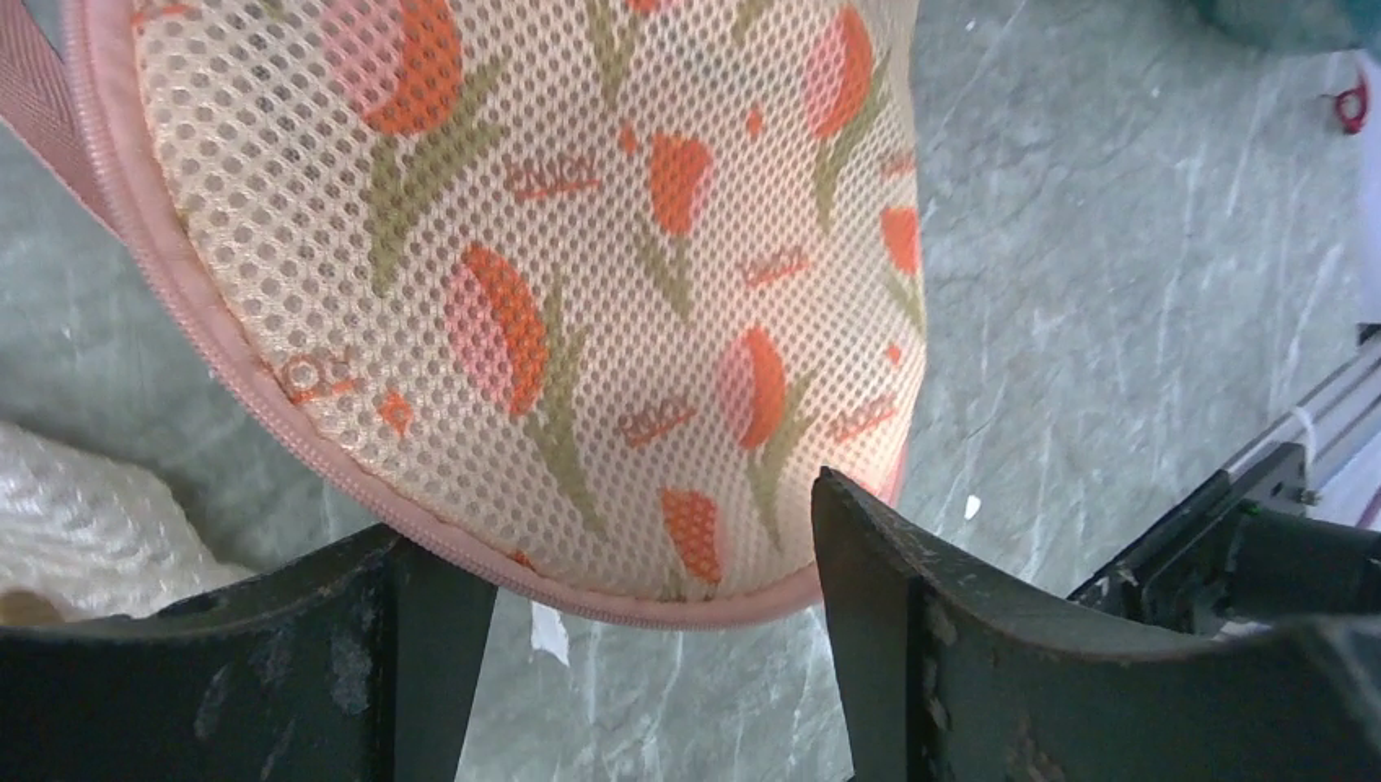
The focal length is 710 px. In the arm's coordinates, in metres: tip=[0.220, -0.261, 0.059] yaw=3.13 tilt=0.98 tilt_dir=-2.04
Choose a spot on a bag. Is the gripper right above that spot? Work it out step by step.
Bag: pixel (520, 232)
Going straight down, the gripper lands at: (659, 478)
Offset right in the image: about -0.033 m
Offset up in the image: about 0.047 m
Image right, in the arm's axes = (cos(yaw), sin(yaw)) = (cos(3.13), sin(3.13)) = (-1.000, 0.012)
Image up, in the arm's axes = (-sin(yaw), cos(yaw)) = (-0.012, -1.000)
Move = offset right * image right + offset up * image up = -0.033 * (-1.000, 0.012) + 0.047 * (-0.012, -1.000) = (0.032, -0.047) m
New position = tip + move = (0.220, -0.261) + (0.032, -0.047) = (0.252, -0.308) m
Distance to move = sqrt(0.032^2 + (-0.047)^2) = 0.057 m
Lined up (within 0.02 m)? 0.057 >= 0.02, so no
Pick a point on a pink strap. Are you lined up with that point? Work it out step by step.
Pink strap: pixel (36, 98)
Going straight down, the gripper lands at: (659, 478)
Offset right in the image: about -0.105 m
Offset up in the image: about 0.071 m
Image right, in the arm's axes = (cos(yaw), sin(yaw)) = (cos(3.13), sin(3.13)) = (-1.000, 0.012)
Image up, in the arm's axes = (-sin(yaw), cos(yaw)) = (-0.012, -1.000)
Move = offset right * image right + offset up * image up = -0.105 * (-1.000, 0.012) + 0.071 * (-0.012, -1.000) = (0.104, -0.072) m
New position = tip + move = (0.220, -0.261) + (0.104, -0.072) = (0.324, -0.333) m
Distance to move = sqrt(0.104^2 + (-0.072)^2) = 0.126 m
Lined up (within 0.02 m)? 0.126 >= 0.02, so no
